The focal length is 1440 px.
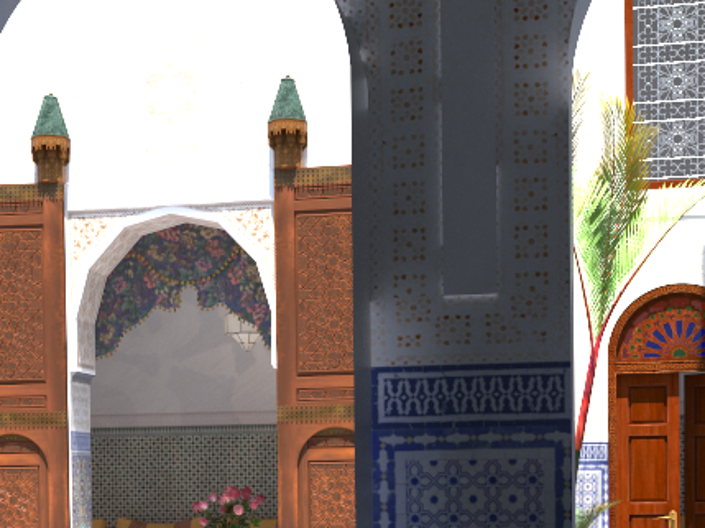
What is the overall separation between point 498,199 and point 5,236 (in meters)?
5.41

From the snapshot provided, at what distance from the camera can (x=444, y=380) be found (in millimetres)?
2224

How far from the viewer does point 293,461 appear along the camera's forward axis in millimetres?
6879

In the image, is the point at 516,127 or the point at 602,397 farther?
the point at 602,397

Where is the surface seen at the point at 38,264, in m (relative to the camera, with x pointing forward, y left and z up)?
(7.26, 1.56, 0.00)

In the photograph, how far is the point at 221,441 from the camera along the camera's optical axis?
940cm

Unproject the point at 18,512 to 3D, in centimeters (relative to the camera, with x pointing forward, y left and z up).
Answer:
(709, 167, -123)

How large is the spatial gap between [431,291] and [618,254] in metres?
3.93

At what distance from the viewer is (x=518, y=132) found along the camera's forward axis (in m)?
2.26

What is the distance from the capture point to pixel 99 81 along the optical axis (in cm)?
740

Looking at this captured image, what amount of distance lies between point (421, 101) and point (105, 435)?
24.9 ft

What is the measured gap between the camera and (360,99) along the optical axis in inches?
88.5

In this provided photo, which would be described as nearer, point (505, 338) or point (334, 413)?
point (505, 338)

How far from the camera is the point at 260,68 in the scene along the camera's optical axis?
726cm

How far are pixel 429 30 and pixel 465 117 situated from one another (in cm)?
15

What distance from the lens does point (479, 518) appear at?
7.17ft

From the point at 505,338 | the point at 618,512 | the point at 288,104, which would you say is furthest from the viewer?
the point at 288,104

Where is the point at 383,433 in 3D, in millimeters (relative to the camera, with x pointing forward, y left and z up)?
(2230, -49, -261)

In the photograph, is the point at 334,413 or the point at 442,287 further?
the point at 334,413

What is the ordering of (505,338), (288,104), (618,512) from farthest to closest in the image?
(288,104)
(618,512)
(505,338)

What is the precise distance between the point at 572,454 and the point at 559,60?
0.60 m

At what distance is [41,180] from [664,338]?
3127 millimetres

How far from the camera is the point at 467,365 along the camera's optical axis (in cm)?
222
